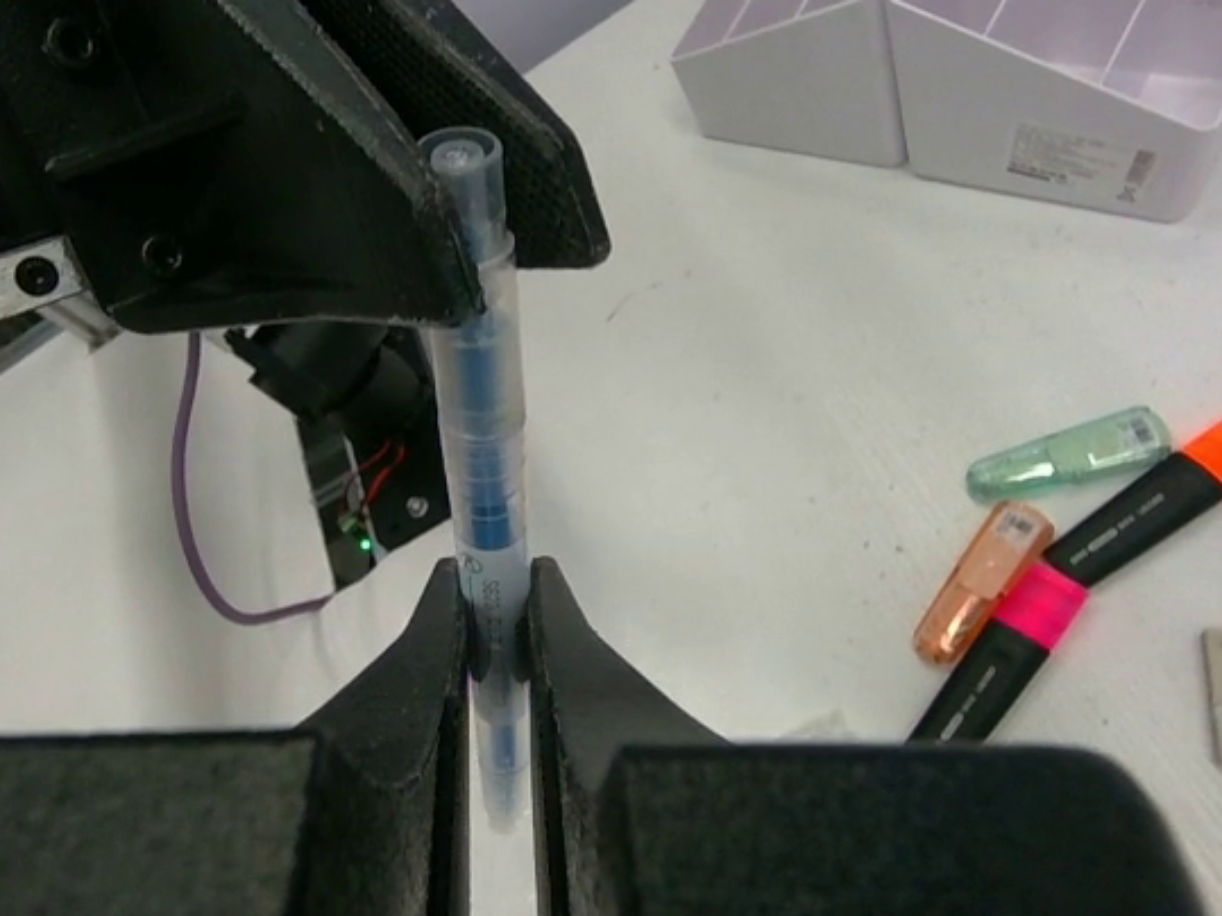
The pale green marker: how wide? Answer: Roughly 1.0 inches
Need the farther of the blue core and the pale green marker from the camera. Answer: The pale green marker
